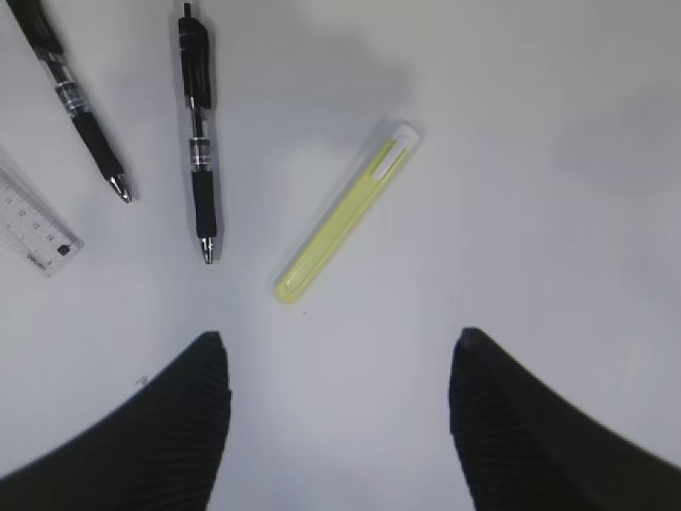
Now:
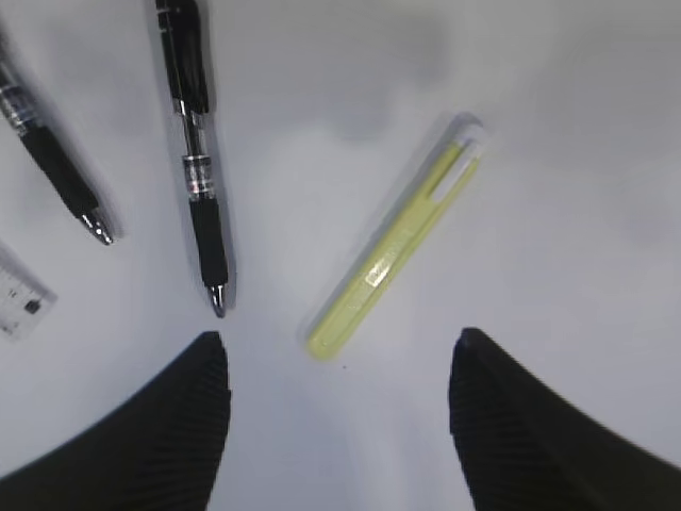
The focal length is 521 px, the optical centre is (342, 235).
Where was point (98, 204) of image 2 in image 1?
[123, 171]
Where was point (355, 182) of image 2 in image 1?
[318, 164]
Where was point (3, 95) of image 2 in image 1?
[63, 87]
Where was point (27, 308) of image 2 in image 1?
[59, 250]
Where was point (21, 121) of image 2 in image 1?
[74, 107]
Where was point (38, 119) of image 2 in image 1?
[86, 106]
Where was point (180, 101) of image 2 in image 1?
[191, 98]
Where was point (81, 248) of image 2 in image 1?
[106, 205]
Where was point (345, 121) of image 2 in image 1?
[311, 119]
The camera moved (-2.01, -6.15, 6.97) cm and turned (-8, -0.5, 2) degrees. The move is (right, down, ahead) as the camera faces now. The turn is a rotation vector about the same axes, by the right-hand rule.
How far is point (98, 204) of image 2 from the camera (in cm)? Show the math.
Same point in image 1: (123, 171)
Lens distortion: small
With the camera's turn undone = (123, 171) rotated by (8, 0.5, -2) degrees = (119, 104)
Disparity in y = 104 - 204 = -100 px
Pixels from centre = 104 - 235 = -131 px
Depth = (focal length * move down - pixels from centre * move ahead) / disparity = (521 * (-6.15) - (-131) * 6.97) / (-100) = (-3204.15 - (-913.07)) / (-100) = -2291.08 / (-100) = 22.9 cm
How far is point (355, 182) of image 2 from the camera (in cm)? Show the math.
Same point in image 1: (318, 164)
Lens distortion: small
With the camera's turn undone = (318, 164) rotated by (8, 0.5, -2) degrees = (318, 89)
Disparity in y = 89 - 182 = -93 px
Pixels from centre = 89 - 235 = -146 px
Depth = (focal length * move down - pixels from centre * move ahead) / disparity = (521 * (-6.15) - (-146) * 6.97) / (-93) = (-3204.15 - (-1017.62)) / (-93) = -2186.53 / (-93) = 23.5 cm
